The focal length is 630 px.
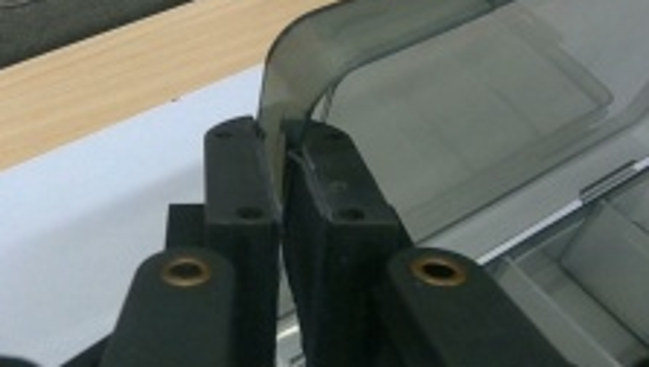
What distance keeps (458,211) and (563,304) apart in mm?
66

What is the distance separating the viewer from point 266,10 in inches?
16.21

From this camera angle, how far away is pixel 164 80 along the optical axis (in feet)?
1.171

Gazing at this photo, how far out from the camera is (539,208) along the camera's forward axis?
24.3 cm

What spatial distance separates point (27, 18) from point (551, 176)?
1463 millimetres

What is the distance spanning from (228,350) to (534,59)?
0.507ft

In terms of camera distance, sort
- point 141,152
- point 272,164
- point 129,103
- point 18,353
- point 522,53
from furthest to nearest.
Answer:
point 129,103 → point 141,152 → point 18,353 → point 522,53 → point 272,164

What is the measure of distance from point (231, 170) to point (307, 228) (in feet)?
0.049

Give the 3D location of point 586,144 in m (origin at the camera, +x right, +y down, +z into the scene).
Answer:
(0.099, -0.016, 0.260)

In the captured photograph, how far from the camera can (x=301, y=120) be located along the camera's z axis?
0.109 m

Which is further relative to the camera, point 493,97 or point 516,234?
point 516,234

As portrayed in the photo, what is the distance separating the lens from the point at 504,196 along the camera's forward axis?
0.245 meters

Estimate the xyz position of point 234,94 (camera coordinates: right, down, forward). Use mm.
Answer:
(-47, -46, 324)

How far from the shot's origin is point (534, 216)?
0.241 meters

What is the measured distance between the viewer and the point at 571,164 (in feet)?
0.840

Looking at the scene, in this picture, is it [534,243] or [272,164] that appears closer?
[272,164]

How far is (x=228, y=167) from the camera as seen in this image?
9.4 cm

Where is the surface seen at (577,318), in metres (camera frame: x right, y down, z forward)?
(0.094, 0.050, 0.263)

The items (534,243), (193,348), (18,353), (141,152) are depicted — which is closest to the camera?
(193,348)

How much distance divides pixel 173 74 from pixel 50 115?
7.5 centimetres

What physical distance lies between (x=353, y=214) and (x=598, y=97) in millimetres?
181

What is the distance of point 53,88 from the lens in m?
0.341

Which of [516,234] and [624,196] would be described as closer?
[516,234]
